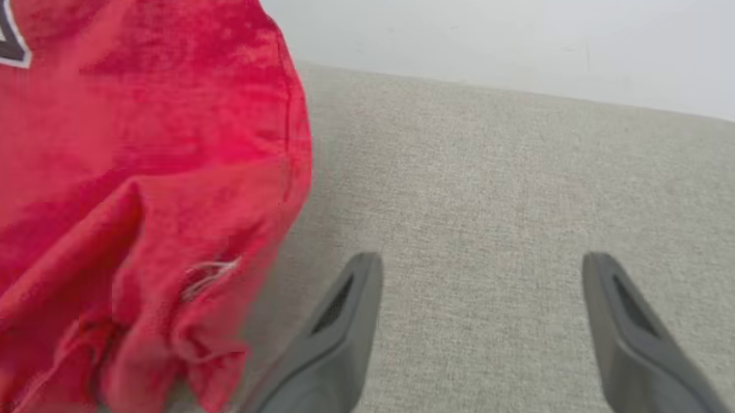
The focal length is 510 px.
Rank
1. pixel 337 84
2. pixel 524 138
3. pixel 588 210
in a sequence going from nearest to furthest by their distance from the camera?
pixel 588 210 → pixel 524 138 → pixel 337 84

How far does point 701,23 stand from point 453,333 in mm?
495

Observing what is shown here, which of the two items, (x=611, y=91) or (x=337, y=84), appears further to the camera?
(x=611, y=91)

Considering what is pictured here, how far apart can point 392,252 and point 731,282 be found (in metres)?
0.18

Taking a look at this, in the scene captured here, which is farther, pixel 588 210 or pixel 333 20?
pixel 333 20

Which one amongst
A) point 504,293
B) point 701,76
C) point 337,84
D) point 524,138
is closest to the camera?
point 504,293

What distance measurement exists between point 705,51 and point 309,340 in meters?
0.60

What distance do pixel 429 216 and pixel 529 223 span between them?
0.180 ft

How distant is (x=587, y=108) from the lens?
0.39 metres

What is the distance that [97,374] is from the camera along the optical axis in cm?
19.2

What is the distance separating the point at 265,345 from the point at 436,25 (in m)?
0.47

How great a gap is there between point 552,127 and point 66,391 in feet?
1.02

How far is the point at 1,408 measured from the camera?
17.5 cm

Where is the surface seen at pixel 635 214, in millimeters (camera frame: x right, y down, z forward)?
(155, 3, 270)

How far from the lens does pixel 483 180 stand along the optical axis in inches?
11.59

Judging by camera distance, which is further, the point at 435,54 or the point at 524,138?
the point at 435,54

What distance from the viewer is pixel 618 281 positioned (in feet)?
0.29

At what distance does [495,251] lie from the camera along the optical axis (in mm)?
248

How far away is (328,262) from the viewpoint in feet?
0.81

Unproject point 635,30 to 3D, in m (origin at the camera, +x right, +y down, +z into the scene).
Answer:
(0.292, -0.196, 0.518)

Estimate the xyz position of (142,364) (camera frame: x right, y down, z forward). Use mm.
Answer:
(-70, 51, 175)

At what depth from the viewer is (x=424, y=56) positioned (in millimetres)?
609

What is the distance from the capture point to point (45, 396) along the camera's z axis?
0.18 m
